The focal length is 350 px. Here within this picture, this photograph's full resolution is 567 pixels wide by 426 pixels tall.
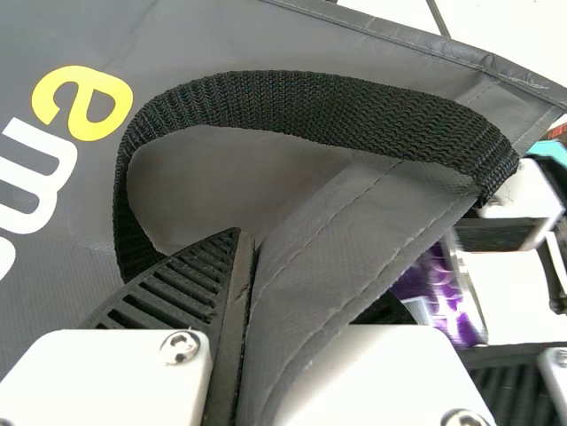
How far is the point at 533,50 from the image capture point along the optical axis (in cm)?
55.0

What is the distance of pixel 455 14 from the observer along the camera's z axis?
1.695ft

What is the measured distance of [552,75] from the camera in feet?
1.79

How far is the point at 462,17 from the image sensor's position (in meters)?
0.52

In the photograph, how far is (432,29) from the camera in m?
0.49

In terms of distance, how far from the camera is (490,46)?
0.52 m
